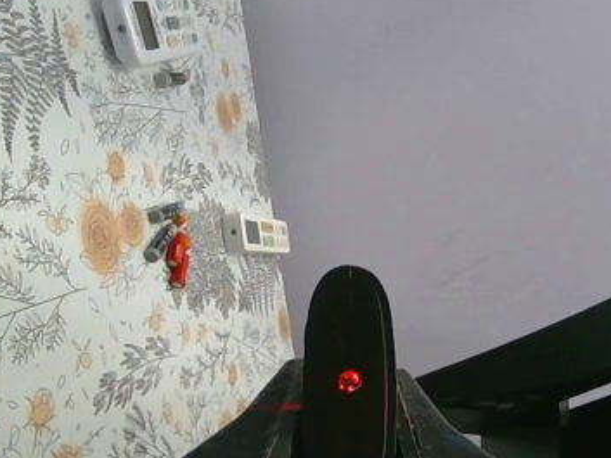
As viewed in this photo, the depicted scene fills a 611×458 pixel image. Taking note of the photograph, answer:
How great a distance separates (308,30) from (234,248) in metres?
0.320

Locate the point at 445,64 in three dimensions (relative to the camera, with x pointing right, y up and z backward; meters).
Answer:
(0.159, 0.184, -0.778)

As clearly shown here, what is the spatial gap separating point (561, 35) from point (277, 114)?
1.087 feet

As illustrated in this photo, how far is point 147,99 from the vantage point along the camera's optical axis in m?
0.512

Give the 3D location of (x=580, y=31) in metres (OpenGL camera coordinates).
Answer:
(0.301, 0.215, -0.743)

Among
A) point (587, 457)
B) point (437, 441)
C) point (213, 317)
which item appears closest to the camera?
point (437, 441)

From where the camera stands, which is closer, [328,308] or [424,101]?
[328,308]

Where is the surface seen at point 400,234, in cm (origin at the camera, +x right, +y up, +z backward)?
(11.2, -0.7, -79.5)

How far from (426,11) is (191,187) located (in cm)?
37.9

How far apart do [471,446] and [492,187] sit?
709 mm

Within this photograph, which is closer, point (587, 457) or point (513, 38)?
point (587, 457)

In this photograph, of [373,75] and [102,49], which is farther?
[373,75]

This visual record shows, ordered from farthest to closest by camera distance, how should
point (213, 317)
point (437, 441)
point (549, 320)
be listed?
point (549, 320) > point (213, 317) > point (437, 441)

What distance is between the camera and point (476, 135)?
772mm

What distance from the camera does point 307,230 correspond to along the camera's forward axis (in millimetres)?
820

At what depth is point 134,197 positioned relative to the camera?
466 millimetres

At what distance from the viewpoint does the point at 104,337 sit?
402 mm

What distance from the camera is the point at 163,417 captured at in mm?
454

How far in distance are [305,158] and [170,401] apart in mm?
416

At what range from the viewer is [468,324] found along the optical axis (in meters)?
0.781

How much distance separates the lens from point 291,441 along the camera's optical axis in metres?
0.096

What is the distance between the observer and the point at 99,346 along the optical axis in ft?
1.294

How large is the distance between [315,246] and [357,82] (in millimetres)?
196
